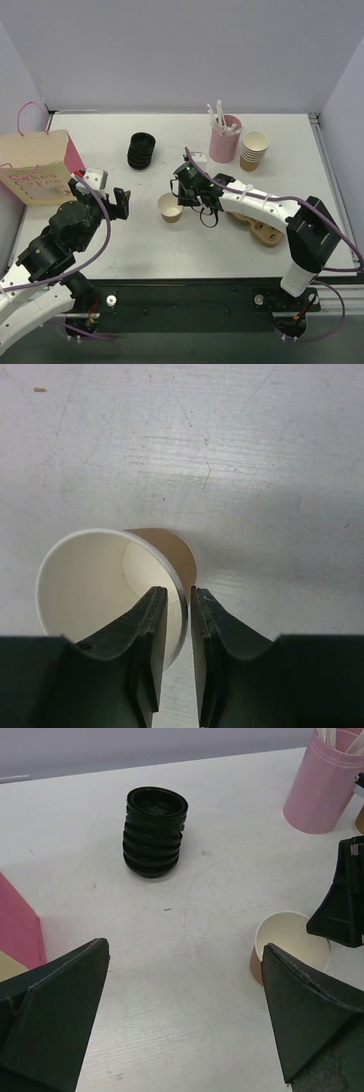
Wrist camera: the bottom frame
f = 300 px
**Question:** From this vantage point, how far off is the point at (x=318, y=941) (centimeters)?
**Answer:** approx. 34.6 cm

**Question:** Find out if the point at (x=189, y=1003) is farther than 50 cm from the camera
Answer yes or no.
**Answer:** no

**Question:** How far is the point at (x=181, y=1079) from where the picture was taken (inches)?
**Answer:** approx. 13.6 in

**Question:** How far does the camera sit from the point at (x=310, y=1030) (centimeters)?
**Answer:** approx. 8.3 cm

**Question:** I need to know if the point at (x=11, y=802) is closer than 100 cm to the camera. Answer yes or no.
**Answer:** yes

